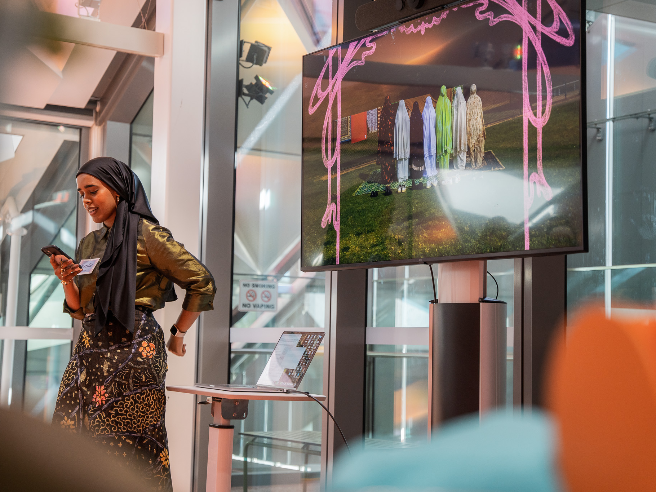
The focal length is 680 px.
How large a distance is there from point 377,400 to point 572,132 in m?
1.59

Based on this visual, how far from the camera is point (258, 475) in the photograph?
3.39 meters

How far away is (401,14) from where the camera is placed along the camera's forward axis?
2.28 metres

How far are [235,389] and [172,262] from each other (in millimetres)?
543

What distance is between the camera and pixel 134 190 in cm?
266

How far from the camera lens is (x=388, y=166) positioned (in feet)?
7.50

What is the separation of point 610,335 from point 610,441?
36mm

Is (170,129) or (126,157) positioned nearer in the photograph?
(170,129)

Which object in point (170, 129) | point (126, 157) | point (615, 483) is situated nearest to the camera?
point (615, 483)

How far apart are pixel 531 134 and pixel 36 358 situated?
441 centimetres

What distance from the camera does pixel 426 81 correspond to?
2.17 meters

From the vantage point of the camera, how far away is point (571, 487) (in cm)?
22

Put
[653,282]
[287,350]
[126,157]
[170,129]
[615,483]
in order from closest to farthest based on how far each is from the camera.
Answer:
1. [615,483]
2. [653,282]
3. [287,350]
4. [170,129]
5. [126,157]

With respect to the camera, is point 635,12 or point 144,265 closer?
point 635,12

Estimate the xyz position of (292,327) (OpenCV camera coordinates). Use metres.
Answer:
(-0.18, 0.41, 3.41)

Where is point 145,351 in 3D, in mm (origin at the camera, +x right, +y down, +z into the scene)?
(-663, 383, 2457)

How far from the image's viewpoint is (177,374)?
3.42m

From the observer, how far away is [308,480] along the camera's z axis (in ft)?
10.4

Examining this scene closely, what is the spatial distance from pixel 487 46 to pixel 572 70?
30 centimetres

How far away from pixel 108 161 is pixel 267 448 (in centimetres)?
167

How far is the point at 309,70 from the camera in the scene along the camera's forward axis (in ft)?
8.92

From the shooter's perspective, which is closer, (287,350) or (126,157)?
(287,350)

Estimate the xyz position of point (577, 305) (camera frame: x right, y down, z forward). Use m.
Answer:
(0.79, 0.19, 2.17)
